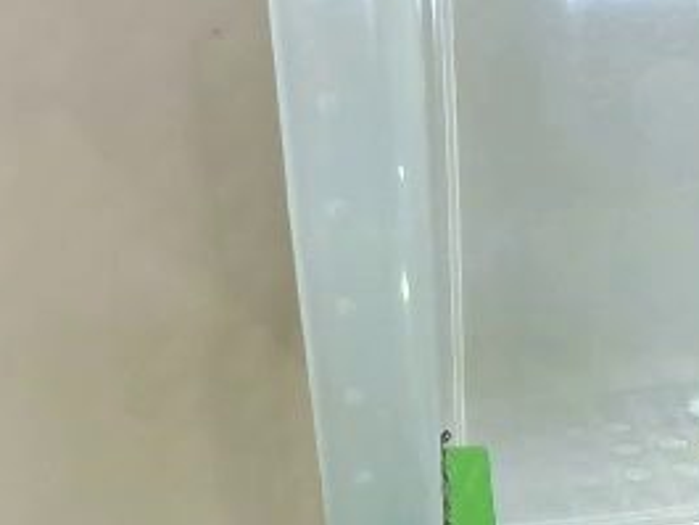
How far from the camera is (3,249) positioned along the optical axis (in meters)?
0.188

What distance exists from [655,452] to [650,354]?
0.084 ft

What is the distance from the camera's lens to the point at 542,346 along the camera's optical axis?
18.7cm

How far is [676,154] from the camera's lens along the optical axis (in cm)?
16.9

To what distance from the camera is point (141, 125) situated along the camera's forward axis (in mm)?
175

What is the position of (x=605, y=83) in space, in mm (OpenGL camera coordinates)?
(45, 32, -164)

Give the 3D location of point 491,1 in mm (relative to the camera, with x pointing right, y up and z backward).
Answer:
(24, 45, -159)

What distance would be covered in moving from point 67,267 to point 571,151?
10.1 cm

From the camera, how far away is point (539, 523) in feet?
0.674

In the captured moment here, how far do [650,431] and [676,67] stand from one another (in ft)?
0.258

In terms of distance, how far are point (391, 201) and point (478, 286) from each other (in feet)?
0.321

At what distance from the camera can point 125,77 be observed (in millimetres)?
171

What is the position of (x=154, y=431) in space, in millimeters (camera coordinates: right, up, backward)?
(-43, -37, -204)

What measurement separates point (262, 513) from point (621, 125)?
116 mm

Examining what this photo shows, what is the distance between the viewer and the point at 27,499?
0.215m

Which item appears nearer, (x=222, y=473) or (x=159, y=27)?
(x=159, y=27)

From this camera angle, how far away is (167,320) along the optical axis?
19.2 centimetres

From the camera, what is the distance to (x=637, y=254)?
0.178m

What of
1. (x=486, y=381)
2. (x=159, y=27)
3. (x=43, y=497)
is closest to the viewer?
(x=159, y=27)

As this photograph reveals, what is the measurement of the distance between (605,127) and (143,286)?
9.5cm

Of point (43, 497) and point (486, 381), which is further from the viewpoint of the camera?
point (43, 497)

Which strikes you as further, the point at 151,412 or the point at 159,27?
the point at 151,412

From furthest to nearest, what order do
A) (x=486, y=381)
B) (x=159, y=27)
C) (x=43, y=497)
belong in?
(x=43, y=497) → (x=486, y=381) → (x=159, y=27)
